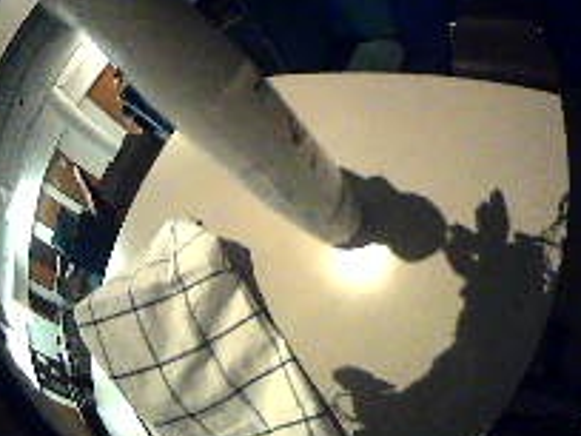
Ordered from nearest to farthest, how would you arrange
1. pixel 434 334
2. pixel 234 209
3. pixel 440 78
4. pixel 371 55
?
pixel 434 334, pixel 440 78, pixel 234 209, pixel 371 55

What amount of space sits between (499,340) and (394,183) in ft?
0.537

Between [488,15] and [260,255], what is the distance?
4.365 ft

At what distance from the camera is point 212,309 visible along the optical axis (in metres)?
0.206

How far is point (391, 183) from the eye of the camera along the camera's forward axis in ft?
0.613

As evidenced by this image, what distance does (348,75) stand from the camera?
26.8cm

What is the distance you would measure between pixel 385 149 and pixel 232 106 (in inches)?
6.76

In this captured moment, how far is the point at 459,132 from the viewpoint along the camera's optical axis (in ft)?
0.509

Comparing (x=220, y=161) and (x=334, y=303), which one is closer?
(x=220, y=161)

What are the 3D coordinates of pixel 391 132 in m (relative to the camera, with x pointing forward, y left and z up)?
(0.201, -0.108, 0.091)

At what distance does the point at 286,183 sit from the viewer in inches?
4.86

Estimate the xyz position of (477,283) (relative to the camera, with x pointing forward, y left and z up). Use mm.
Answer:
(122, -134, -58)

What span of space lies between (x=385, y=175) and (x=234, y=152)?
0.151 m

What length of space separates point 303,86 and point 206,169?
0.231 meters

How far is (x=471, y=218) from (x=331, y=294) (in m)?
0.138

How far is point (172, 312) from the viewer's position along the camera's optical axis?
0.197 metres

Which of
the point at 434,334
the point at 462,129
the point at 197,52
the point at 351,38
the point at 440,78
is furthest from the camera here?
the point at 351,38

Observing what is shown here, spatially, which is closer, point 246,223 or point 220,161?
point 220,161

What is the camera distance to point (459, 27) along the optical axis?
0.473 meters

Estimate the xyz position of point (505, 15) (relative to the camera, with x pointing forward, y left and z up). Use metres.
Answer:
(0.338, -0.940, 0.892)

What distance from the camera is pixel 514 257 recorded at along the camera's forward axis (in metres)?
0.107

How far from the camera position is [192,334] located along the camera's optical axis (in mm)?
190

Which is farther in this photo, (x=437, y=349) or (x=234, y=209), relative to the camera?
(x=234, y=209)
